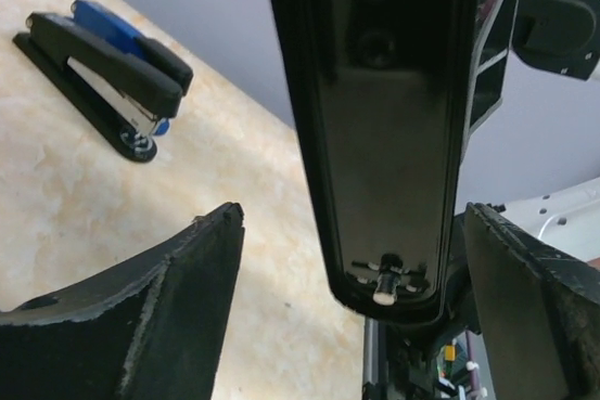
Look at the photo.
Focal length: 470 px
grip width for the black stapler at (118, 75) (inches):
3.4
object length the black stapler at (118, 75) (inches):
5.7
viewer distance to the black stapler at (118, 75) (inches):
14.9
